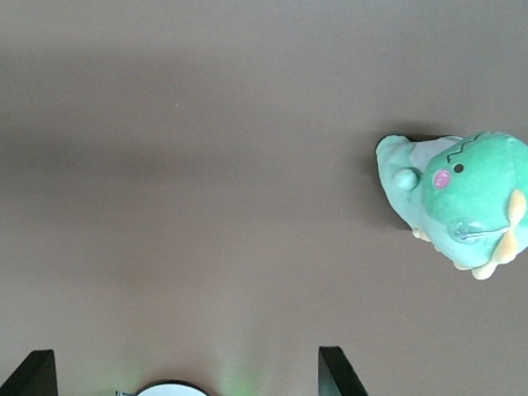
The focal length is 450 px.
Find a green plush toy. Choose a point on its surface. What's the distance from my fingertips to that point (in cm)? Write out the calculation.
Where the fingertips would meet: pixel (187, 356), depth ~ 16.4 cm
Green plush toy: pixel (472, 194), depth ~ 37.4 cm
Forward = object depth - fingertip depth = 37.4 - 16.4 = 21.0 cm
Right of the fingertips ~ 22.6 cm
Down from the fingertips ~ -5.9 cm
Distance = sqrt(forward**2 + right**2 + down**2) = sqrt(21.0**2 + 22.6**2 + (-5.9)**2) = 31.4 cm
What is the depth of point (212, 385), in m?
0.693
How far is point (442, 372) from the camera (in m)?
0.668
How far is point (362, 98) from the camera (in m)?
0.510
